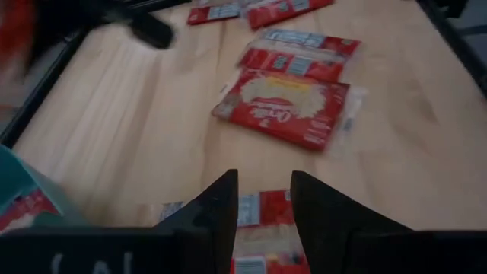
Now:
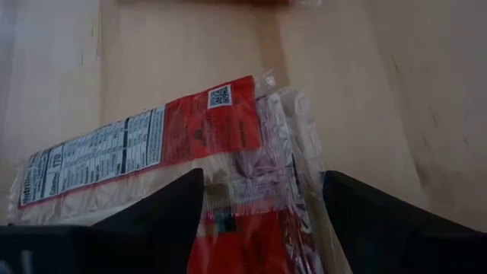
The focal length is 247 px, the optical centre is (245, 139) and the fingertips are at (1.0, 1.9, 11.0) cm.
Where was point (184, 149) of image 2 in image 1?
[274, 218]
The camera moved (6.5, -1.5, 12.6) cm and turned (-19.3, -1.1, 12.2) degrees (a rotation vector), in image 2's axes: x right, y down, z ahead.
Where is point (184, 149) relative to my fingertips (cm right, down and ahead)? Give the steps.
Same point in image 1: (274, 218)
Lens distortion: small
Without the rotation = (274, 218) rotated by (19.3, 1.1, -12.2) degrees = (284, 125)
Shift in x = 284 - 184 = 100 px
Pixels from centre = 284 - 245 = 39 px
Depth = (focal length × move right - pixels from centre × move ahead) / shift = (247 × 6.5 - 39 × 12.6) / 100 = (1605.5 - 491.4) / 100 = 1114.1 / 100 = 11.1 cm
Right of the camera = (x - centre x) × depth / focal length = (184 - 245) × 11.1 / 247 = -2.7 cm
Down from the camera = (y - centre y) × depth / focal length = (149 - 139) × 11.1 / 247 = 0.4 cm
From the fingertips = (right, down, depth) - fingertips = (-2.7, 0.4, 11.1) - (1.0, 1.9, 11.0) = (-3.7, -1.5, 0.1) cm
If I closed now, would that point be between the fingertips? maybe
